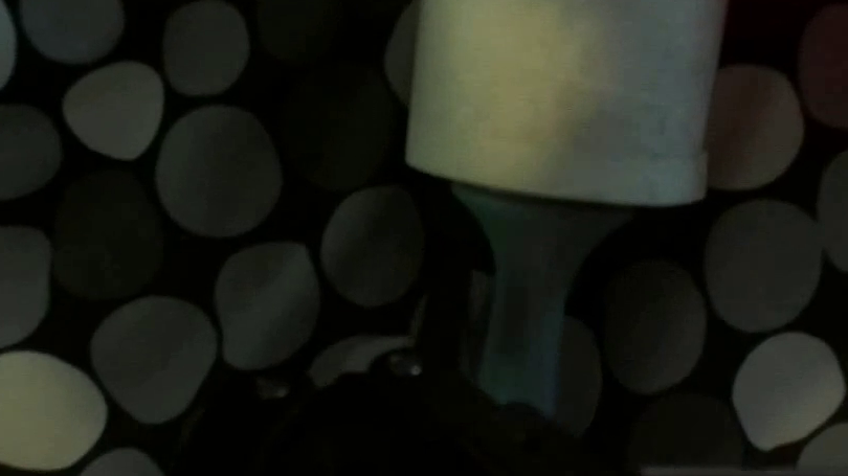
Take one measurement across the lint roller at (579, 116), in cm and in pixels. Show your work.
Real span ≈ 5.7 cm
Endpoints: (412, 98), (705, 131)
Apparent span = sqrt((705 - 412)^2 + (131 - 98)^2) = 295 px
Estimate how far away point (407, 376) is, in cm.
11.4
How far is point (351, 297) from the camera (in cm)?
17.9
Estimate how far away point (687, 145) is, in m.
0.143
